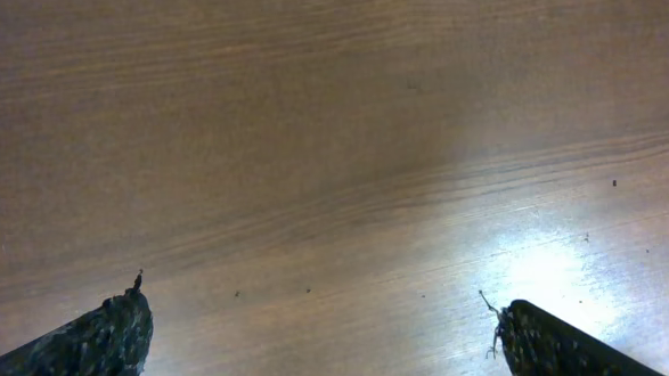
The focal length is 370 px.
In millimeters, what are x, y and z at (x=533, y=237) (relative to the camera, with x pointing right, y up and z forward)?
(219, -55, 405)

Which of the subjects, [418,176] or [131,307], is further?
[418,176]

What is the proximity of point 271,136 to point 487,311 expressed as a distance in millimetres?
298

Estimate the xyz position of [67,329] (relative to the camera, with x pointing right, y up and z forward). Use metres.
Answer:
(-0.051, -0.027, 0.070)

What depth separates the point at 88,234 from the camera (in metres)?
0.334

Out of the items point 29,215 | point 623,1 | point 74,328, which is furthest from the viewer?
point 623,1

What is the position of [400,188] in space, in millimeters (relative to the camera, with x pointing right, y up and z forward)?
(67, -1, 376)

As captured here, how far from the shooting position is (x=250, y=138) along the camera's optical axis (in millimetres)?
348

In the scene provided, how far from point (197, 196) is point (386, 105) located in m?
0.201

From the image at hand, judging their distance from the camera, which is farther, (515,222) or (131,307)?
(515,222)

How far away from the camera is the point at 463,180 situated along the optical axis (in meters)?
0.385

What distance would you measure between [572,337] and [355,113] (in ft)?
1.004

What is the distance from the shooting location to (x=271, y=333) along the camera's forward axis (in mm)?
370

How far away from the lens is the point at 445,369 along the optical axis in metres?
0.404

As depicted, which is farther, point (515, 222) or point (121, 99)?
point (515, 222)

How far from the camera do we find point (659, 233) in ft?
1.411

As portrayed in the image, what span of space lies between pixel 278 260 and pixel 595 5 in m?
0.428

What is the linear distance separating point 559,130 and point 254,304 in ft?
1.208

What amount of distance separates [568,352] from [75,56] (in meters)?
0.395

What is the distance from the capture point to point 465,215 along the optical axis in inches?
15.33

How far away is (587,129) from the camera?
40.2 cm

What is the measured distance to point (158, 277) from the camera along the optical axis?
348 mm

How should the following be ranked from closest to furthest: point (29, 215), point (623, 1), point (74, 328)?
point (74, 328) < point (29, 215) < point (623, 1)
